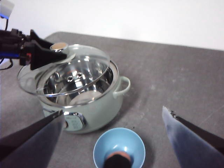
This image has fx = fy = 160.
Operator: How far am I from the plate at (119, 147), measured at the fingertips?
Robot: 31.2 cm
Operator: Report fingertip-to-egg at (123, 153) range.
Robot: 30.2 cm
